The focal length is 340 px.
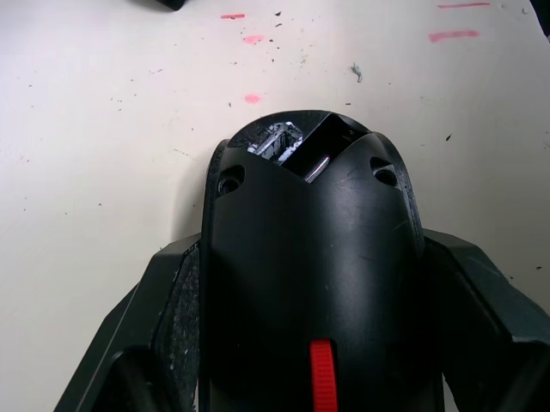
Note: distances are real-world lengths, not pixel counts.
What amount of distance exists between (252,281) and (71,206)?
3.09 inches

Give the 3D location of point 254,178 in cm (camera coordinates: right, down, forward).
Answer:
(-0.6, -0.8, 9.3)

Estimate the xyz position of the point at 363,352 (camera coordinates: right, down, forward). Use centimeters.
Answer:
(1.9, 3.1, 7.2)

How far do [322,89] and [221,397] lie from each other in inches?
4.68

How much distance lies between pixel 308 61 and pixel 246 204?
9.1 cm

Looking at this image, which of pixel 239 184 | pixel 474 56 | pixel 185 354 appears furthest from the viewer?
pixel 474 56

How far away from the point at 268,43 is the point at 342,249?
116 millimetres

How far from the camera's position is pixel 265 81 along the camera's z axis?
0.478 feet

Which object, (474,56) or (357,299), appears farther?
(474,56)

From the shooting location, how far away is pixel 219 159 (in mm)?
99

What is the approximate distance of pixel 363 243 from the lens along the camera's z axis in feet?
0.273

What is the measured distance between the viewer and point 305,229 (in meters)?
0.085

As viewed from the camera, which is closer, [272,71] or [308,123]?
[308,123]

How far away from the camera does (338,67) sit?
148mm

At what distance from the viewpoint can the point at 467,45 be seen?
14.9 cm

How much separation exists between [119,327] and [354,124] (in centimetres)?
8.8

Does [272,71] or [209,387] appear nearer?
[209,387]

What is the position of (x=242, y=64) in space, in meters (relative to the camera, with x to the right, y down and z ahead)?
(-0.015, -0.064, 0.151)

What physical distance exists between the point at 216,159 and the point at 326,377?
64mm

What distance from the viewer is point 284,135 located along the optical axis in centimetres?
10.8

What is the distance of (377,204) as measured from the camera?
88 mm

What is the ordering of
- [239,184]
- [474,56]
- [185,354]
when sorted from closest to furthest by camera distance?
[185,354]
[239,184]
[474,56]

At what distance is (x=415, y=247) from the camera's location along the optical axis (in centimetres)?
8.5
